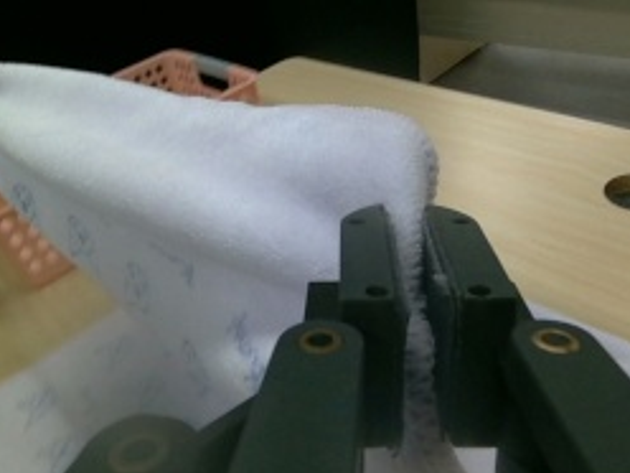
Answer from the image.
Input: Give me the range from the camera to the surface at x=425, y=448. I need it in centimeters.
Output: 9
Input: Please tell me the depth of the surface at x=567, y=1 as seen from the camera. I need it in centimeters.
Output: 142
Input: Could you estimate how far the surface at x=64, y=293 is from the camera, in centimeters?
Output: 49
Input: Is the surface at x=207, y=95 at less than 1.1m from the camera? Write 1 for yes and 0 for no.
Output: 1
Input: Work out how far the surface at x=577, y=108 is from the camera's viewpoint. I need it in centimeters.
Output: 169
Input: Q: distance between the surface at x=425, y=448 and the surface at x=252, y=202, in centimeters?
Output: 7
